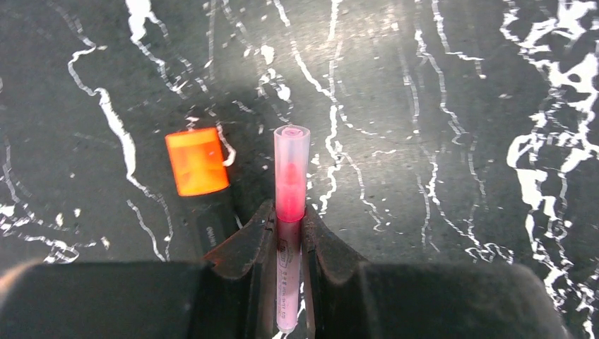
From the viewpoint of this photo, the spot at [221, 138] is 6.8 inches away.
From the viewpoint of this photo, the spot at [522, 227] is 7.9 inches away.
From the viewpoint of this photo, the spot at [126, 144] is 6.7 inches away.
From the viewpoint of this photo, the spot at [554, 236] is 8.0 inches away.
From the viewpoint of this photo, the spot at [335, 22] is 6.3 inches away.
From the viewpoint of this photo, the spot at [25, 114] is 6.4 inches away.
